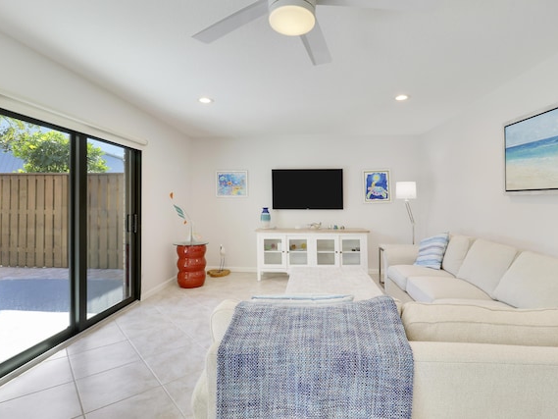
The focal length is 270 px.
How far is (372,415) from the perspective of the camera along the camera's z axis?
30.8 inches

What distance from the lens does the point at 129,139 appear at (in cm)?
305

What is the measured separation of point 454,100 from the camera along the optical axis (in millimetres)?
2889

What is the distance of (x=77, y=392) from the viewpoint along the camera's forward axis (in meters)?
1.76

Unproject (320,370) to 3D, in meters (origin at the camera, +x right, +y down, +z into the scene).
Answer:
(0.13, 0.49, 0.80)

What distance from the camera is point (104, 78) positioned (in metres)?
2.47

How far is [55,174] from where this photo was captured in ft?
7.71

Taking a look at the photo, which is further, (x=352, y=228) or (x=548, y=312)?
(x=352, y=228)

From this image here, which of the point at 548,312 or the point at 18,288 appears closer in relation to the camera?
the point at 548,312

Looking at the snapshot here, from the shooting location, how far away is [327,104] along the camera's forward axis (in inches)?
120

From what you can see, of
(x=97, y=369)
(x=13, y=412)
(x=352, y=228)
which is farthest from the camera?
(x=352, y=228)

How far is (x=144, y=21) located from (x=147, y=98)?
4.52ft

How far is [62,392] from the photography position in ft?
5.79

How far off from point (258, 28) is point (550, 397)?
219 centimetres

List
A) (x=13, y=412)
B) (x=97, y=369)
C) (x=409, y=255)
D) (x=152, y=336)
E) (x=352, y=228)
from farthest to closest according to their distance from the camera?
(x=352, y=228)
(x=409, y=255)
(x=152, y=336)
(x=97, y=369)
(x=13, y=412)

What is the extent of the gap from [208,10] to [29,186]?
6.28 ft

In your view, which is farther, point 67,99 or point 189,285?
point 189,285

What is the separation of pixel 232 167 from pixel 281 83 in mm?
2324

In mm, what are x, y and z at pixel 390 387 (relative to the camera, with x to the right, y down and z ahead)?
(330, 523, 775)

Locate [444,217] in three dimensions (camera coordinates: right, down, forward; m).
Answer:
(2.34, 0.11, 3.70)

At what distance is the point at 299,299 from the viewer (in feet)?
3.69

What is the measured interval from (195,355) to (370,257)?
3.15 meters

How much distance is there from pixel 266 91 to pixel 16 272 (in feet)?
8.52
